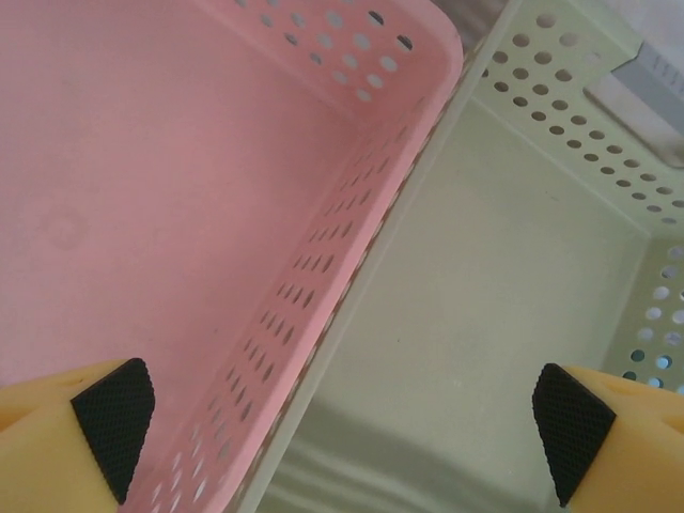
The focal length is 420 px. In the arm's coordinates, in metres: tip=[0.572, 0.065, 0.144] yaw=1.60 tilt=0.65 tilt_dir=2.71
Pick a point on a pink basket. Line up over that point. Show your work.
Pink basket: pixel (207, 155)
Where the gripper would land: (305, 355)
Gap right in the picture: about -0.031 m
Gap up in the picture: about 0.087 m
Picture right, in the arm's axes = (cos(yaw), sin(yaw)) = (cos(1.60), sin(1.60)) = (-0.029, 1.000)
Picture up, in the arm's axes = (-sin(yaw), cos(yaw)) = (-1.000, -0.029)
Move = gap right * picture right + gap up * picture up = -0.031 * (-0.029, 1.000) + 0.087 * (-1.000, -0.029) = (-0.086, -0.034) m
Target = tip + move = (0.572, 0.065) + (-0.086, -0.034) = (0.486, 0.031) m
Distance to move = sqrt((-0.086)^2 + (-0.034)^2) = 0.092 m
Lined up to begin with (within 0.02 m)? 0.092 >= 0.02, so no
